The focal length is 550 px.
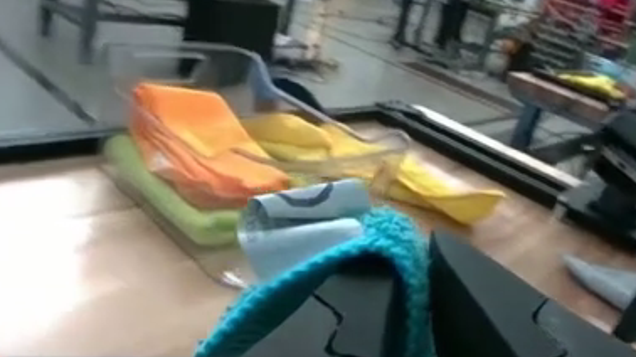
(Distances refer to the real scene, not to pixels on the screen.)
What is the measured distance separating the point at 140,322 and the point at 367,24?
5.00 meters

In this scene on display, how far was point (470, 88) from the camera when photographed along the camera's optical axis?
4.66 m

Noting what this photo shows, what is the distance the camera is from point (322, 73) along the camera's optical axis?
4.14m

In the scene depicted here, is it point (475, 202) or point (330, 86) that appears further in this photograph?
point (330, 86)

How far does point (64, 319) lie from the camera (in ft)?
1.10

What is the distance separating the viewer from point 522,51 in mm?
4662

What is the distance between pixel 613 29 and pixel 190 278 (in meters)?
4.67

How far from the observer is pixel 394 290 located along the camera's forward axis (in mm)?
82

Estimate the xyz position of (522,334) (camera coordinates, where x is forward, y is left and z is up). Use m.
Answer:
(0.063, -0.024, -0.018)

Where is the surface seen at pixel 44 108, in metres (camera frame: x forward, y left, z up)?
(2.756, 1.313, 0.340)

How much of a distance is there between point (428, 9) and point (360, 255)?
5.12 m

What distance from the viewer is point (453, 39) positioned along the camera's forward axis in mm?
4861

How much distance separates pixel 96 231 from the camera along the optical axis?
0.42 m

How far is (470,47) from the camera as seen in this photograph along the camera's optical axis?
483.1cm

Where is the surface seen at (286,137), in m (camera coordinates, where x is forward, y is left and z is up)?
(0.621, 0.034, 0.047)

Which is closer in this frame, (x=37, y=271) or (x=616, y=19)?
(x=37, y=271)

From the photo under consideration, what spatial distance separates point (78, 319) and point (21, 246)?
0.275 ft

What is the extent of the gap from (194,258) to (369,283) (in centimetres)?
35.7

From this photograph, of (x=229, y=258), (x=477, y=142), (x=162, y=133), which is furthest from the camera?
(x=477, y=142)

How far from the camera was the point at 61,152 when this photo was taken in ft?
1.67

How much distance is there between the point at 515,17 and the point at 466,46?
1.610ft

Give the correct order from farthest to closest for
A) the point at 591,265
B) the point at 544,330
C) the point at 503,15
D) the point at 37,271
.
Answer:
the point at 503,15 > the point at 591,265 > the point at 37,271 > the point at 544,330
